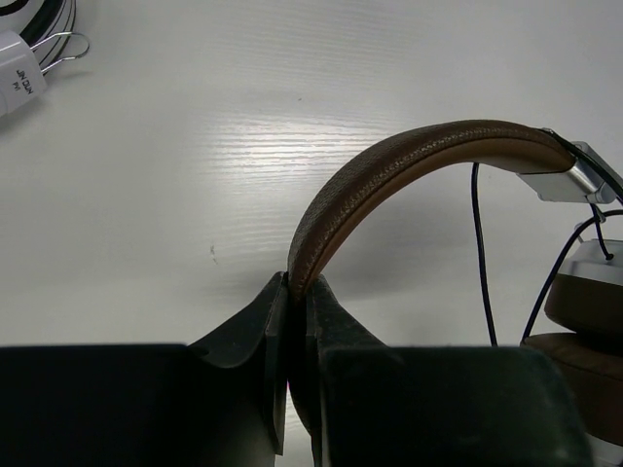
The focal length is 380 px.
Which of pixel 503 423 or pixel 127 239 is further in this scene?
pixel 127 239

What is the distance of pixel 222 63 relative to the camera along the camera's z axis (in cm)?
27.8

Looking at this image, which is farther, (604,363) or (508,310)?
(508,310)

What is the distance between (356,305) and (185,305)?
12.7 centimetres

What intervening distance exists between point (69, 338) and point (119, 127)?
14.1cm

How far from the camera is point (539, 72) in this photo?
36.5cm

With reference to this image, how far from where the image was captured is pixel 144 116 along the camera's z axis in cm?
26.1

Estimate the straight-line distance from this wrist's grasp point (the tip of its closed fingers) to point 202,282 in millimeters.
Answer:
137

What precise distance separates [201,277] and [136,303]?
1.75 inches

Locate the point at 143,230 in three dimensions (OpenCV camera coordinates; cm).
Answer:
(-11.5, -0.6, 25.7)

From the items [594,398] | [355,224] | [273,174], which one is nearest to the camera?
[355,224]

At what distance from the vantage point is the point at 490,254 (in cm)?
33.5

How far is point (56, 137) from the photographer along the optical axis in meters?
0.245

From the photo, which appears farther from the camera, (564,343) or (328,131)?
(328,131)

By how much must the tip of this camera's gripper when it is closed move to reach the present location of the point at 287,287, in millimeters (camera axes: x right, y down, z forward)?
(-3, 0, -25)

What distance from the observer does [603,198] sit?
150 mm

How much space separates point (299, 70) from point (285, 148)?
0.064 meters

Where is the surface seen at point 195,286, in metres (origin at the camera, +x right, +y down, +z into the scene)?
(-0.083, 0.033, 0.264)

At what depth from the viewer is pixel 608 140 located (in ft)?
1.266

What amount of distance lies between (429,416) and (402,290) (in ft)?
0.939

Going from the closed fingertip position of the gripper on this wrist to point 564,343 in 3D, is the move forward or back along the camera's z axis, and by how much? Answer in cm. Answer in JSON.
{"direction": "forward", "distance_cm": 2.4}

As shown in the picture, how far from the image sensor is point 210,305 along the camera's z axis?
10.48 inches

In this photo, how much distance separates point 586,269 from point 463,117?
0.201m

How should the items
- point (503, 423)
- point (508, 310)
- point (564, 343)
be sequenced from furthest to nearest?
point (508, 310), point (564, 343), point (503, 423)

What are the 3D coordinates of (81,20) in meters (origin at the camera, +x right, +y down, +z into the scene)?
(-0.157, -0.147, 0.253)

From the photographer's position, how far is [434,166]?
0.127 metres

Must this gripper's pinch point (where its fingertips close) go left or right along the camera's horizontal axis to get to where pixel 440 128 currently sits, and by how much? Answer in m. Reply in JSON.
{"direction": "right", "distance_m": 0.049}
